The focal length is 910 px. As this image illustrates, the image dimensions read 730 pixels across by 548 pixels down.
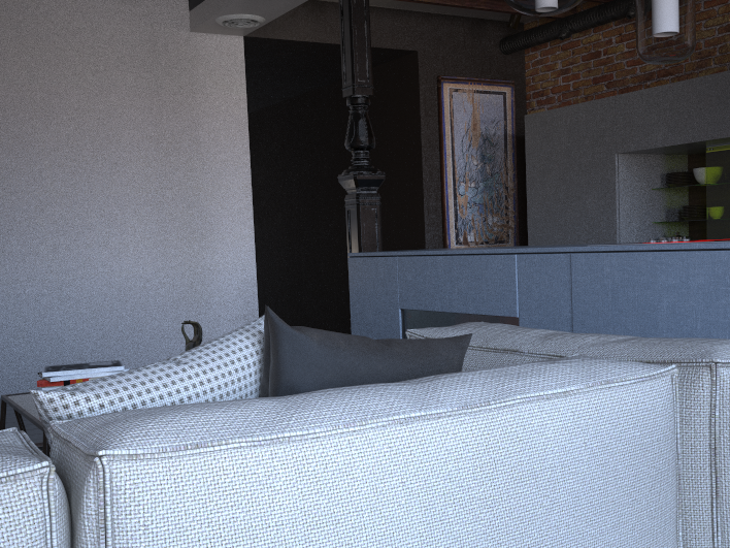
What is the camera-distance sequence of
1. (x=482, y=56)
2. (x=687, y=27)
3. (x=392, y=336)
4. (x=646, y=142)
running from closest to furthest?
(x=687, y=27), (x=392, y=336), (x=646, y=142), (x=482, y=56)

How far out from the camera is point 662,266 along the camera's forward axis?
2.93 meters

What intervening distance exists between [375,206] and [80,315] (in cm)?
235

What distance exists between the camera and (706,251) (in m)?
2.77

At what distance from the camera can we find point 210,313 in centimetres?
661

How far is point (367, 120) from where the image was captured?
5.03 m

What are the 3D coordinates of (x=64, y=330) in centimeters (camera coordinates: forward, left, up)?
(611, 199, -38)

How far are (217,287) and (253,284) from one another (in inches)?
11.0

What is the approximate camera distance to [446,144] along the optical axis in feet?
24.8

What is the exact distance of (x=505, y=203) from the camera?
787 centimetres

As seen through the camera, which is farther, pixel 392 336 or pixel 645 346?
pixel 392 336

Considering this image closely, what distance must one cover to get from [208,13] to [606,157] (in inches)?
112

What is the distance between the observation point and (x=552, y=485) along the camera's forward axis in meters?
1.40

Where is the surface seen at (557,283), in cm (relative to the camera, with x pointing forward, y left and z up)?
(337, -71, -3)

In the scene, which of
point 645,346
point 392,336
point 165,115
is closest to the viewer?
point 645,346

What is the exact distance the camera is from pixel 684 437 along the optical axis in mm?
1637

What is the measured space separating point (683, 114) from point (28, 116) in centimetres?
415

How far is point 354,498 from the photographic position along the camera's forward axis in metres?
1.24

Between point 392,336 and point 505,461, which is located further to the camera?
point 392,336

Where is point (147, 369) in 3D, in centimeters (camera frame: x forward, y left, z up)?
(146, 35, -15)

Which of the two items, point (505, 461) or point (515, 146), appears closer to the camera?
point (505, 461)

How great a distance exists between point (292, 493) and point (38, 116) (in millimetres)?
5395

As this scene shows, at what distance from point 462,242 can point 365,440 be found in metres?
6.44
